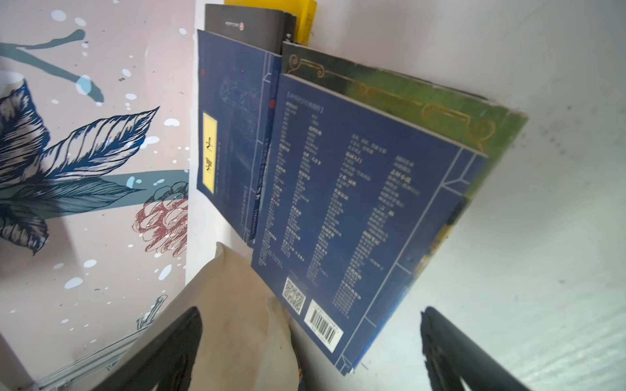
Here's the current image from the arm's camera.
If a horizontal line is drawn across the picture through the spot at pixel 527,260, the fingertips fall below it.
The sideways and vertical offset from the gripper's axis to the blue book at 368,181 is 3 centimeters to the right and 4 centimeters up.
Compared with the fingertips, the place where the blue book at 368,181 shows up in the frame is higher.
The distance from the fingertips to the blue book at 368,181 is 7 centimeters.
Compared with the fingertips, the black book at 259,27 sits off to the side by 5 centimeters to the left.
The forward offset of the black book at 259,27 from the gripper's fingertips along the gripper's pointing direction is 16 centimeters.
